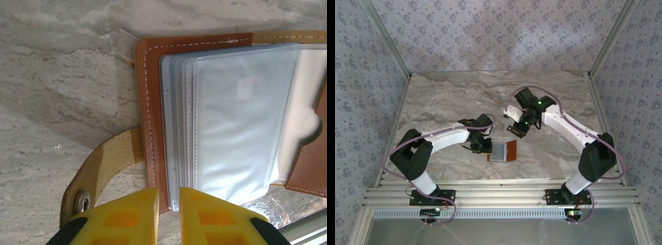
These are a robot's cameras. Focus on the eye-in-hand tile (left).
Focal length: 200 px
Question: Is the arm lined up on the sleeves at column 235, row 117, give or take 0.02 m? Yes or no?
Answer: No.

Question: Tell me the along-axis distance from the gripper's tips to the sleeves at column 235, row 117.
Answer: The sleeves at column 235, row 117 lies ahead of the gripper tips, along the gripper axis, by 22 mm.

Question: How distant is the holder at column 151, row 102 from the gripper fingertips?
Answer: The holder at column 151, row 102 sits 45 mm from the gripper's fingertips.

